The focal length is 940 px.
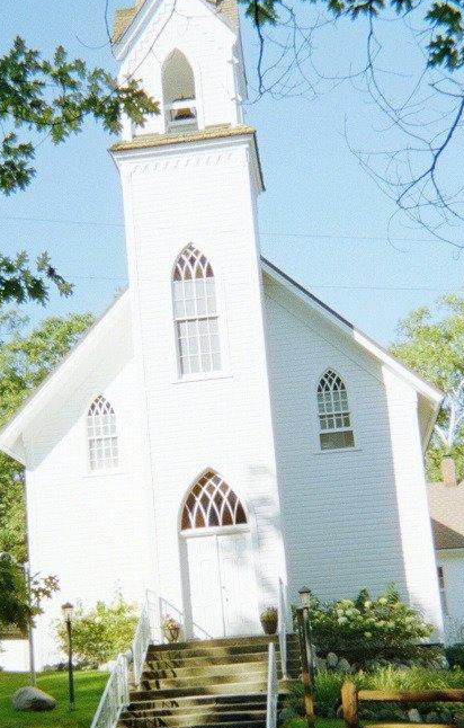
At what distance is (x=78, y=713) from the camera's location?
16111mm

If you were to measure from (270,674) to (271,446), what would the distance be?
530cm

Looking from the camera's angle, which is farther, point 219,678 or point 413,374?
point 413,374

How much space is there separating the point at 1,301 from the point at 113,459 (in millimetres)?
12806

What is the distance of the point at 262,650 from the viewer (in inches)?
683

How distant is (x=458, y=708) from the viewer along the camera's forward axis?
15.5 meters

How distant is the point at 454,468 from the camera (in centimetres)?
3756

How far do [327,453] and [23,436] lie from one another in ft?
23.2

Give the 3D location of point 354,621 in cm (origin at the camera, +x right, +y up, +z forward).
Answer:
(248, -522, 1944)

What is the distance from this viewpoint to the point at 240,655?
17169 mm

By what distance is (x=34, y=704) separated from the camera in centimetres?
1640

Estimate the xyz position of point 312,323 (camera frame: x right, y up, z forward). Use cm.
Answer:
(190, 95, 2218)

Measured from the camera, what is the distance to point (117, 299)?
71.8 feet

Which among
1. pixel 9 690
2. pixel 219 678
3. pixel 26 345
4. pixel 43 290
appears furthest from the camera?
pixel 26 345

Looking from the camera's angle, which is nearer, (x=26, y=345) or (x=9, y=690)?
(x=9, y=690)

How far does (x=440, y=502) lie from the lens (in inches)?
1401

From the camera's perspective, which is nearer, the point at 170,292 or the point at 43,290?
the point at 43,290

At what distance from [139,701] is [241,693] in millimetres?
1722

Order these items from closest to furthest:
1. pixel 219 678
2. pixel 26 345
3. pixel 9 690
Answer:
pixel 219 678 < pixel 9 690 < pixel 26 345

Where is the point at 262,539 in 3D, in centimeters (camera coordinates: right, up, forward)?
(62, -350, 1903)

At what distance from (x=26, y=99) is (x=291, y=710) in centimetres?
1085

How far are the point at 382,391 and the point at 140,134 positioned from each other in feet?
26.4

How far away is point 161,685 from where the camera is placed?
16.6 meters
